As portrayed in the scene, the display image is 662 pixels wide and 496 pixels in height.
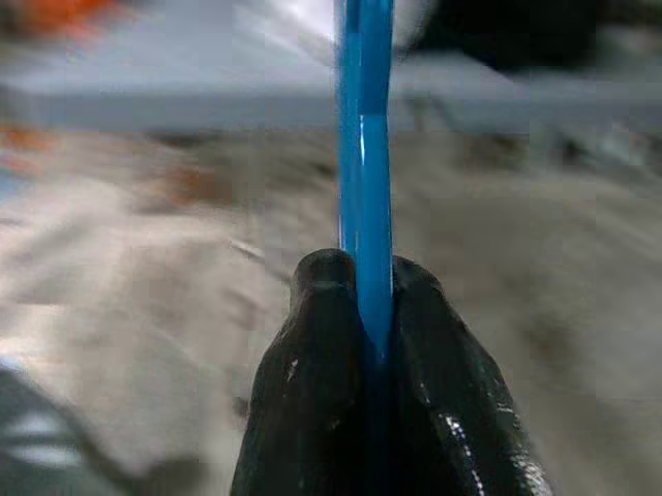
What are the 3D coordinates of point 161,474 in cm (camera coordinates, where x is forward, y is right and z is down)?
(80.0, -33.0, 43.6)

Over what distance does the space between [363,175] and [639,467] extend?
1.077m

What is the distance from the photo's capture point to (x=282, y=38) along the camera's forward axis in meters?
0.515

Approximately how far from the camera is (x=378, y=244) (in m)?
0.076

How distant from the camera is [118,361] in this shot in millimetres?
958

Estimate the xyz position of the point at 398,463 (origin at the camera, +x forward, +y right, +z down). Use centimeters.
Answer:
(6.3, 1.0, 3.3)

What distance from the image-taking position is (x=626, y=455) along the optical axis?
85.8cm

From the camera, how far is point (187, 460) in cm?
81.8

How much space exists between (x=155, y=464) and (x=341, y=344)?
918 mm

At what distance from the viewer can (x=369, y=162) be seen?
8.2cm

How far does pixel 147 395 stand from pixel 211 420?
15.6 centimetres

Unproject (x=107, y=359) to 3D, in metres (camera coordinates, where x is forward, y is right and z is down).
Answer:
(0.962, -0.522, 0.258)

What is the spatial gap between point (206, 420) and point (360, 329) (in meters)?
0.914

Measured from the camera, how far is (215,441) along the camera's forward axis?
0.843m

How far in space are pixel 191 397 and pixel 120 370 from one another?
185 mm

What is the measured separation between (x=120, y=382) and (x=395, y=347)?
3.338 feet

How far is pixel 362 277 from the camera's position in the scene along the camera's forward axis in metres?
0.074

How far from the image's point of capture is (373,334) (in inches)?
2.78
